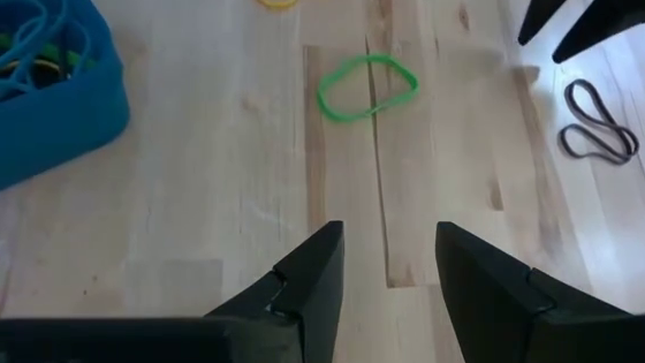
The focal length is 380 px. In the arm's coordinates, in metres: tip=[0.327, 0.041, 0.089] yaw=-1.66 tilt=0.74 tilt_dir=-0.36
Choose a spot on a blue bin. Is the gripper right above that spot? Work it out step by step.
Blue bin: at (61, 120)
Going straight down, the gripper lands at: (335, 276)
Error right in the picture ≈ -0.122 m
Error up in the picture ≈ 0.051 m
Picture right, in the arm's axes = (cos(yaw), sin(yaw)) = (cos(-1.66), sin(-1.66)) = (-0.089, -0.996)
Picture up, in the arm's axes = (-sin(yaw), cos(yaw)) = (0.996, -0.089)
Move = error right · picture right + error up · picture up = -0.122 · (-0.089, -0.996) + 0.051 · (0.996, -0.089) = (0.062, 0.117) m
Target = tip + move = (0.327, 0.041) + (0.062, 0.117) = (0.389, 0.158) m
Distance to move = √(0.062² + 0.117²) = 0.132 m
Lined up (within 0.02 m)? 0.132 ≥ 0.02, so no
